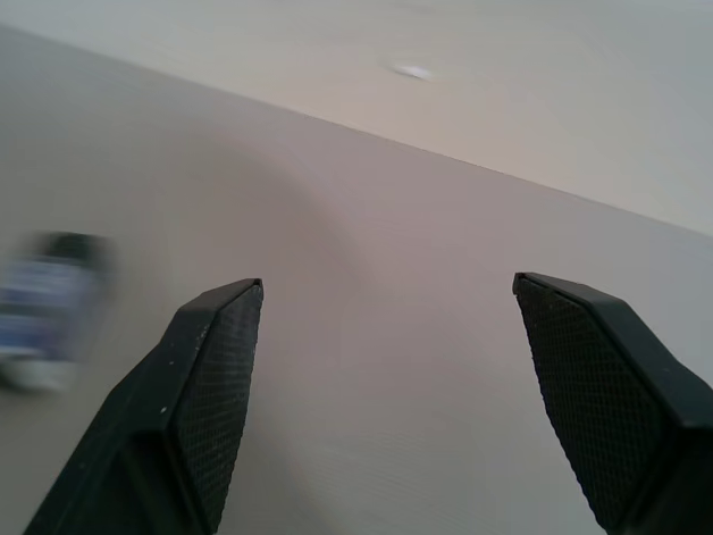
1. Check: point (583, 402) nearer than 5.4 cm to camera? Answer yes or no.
No.
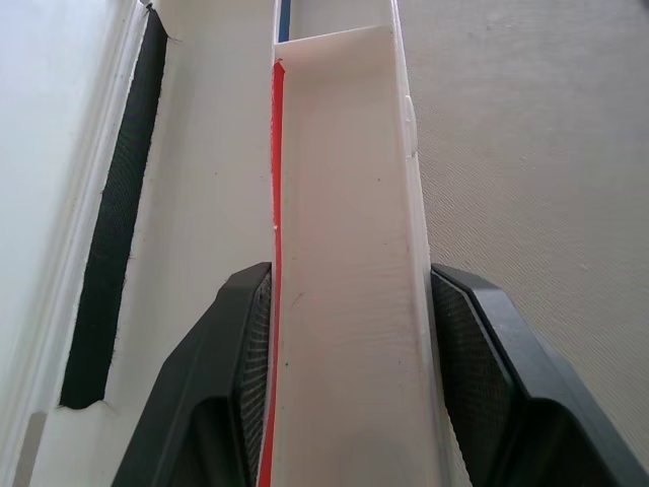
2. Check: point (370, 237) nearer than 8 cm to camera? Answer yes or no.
No.
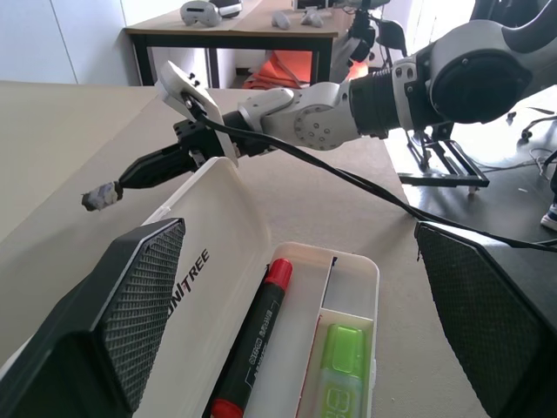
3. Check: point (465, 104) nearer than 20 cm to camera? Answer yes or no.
No.
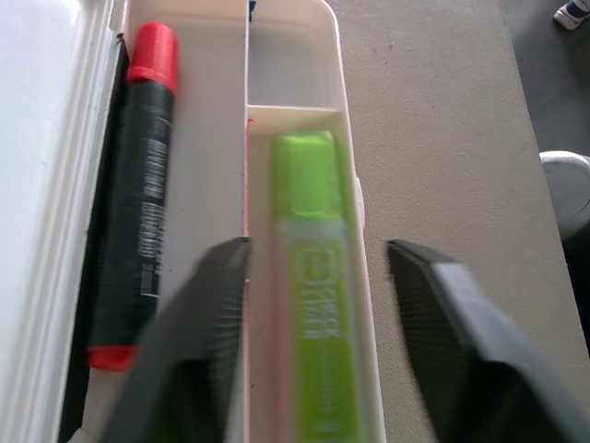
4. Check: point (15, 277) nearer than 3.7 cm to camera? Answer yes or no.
No.
